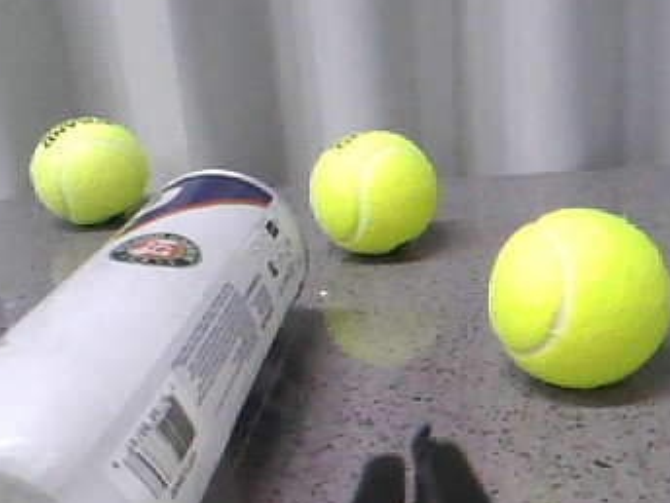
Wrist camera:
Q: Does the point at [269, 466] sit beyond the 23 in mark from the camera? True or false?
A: false
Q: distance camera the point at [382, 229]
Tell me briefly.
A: Close to 19.6 in.
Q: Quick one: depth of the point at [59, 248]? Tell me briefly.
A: About 23.4 in.
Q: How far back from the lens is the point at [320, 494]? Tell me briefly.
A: I'd estimate 12.2 in.
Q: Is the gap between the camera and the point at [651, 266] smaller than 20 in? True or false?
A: true
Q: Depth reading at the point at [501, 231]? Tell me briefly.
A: Somewhere near 21.6 in.
